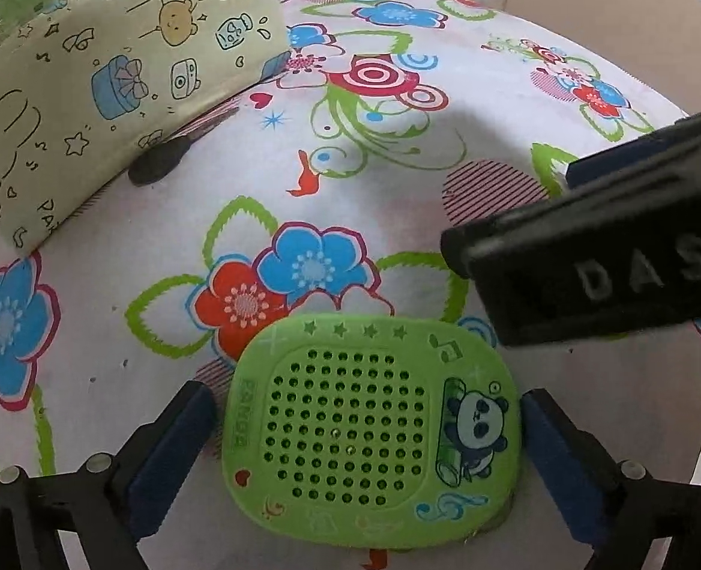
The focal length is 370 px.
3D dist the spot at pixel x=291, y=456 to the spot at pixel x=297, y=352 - 3.2 cm
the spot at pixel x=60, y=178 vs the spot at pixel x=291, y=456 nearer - The spot at pixel x=291, y=456
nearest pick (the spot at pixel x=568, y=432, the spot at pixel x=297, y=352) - The spot at pixel x=568, y=432
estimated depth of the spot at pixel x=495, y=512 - 8.7 cm
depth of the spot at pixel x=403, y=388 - 10.6 cm
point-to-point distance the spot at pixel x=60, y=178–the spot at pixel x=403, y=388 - 18.4 cm
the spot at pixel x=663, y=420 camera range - 9.9 cm
